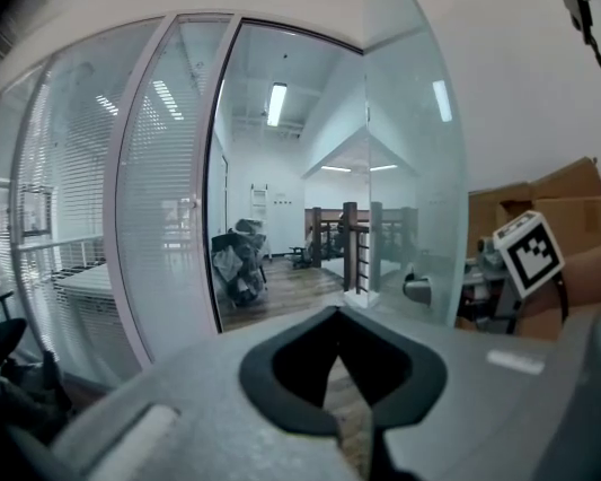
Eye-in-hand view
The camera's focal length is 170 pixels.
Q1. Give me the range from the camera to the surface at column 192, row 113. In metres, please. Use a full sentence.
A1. In camera coordinates, the surface at column 192, row 113 has a depth of 0.58 m.

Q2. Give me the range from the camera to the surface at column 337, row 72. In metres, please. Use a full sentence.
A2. In camera coordinates, the surface at column 337, row 72 has a depth of 1.83 m.

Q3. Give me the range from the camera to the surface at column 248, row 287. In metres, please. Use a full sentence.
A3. In camera coordinates, the surface at column 248, row 287 has a depth of 1.83 m.

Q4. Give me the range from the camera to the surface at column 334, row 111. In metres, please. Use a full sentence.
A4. In camera coordinates, the surface at column 334, row 111 has a depth of 2.14 m.

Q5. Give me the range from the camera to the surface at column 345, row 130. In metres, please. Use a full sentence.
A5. In camera coordinates, the surface at column 345, row 130 has a depth of 1.96 m.

